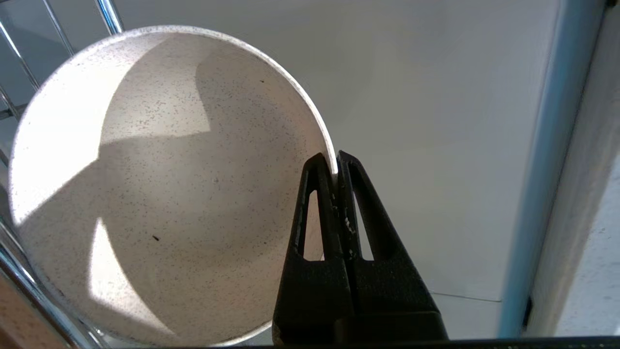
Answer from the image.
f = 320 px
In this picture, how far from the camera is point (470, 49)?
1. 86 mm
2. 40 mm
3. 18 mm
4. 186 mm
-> 4
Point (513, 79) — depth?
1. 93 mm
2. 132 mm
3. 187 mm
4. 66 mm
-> 3
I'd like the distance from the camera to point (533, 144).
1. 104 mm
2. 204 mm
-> 2
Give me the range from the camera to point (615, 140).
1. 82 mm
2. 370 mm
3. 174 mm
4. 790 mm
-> 3
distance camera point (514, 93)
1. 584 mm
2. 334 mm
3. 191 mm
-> 3
